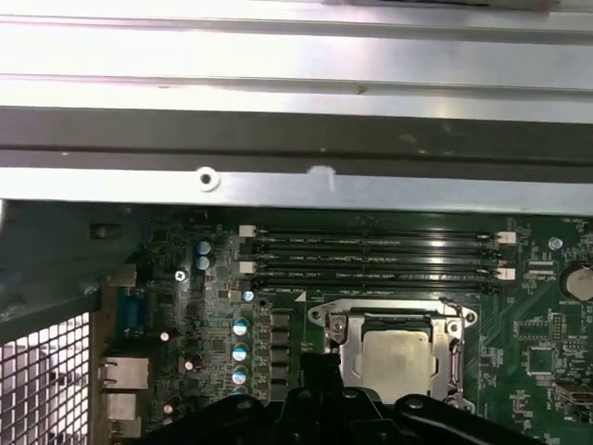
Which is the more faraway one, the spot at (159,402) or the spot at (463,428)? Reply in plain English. The spot at (159,402), it's more distant.
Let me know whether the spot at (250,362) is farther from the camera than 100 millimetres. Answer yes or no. Yes
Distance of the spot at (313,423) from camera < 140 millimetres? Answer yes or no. Yes
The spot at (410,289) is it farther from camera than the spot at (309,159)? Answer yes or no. Yes
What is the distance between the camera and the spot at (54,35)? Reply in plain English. I'd say 244 millimetres.
